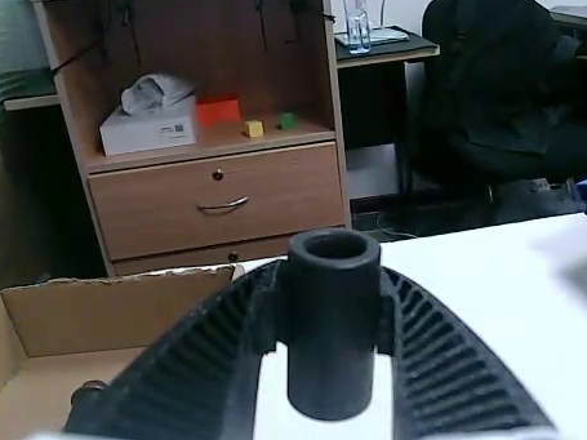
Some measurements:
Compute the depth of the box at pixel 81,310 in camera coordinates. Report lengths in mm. about 349mm
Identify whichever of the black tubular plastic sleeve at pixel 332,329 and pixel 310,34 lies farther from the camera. pixel 310,34
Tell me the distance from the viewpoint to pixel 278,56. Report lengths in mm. about 1133mm
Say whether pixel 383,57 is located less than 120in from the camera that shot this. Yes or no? yes
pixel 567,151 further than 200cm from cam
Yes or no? no
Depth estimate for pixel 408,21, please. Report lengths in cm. about 154.9cm
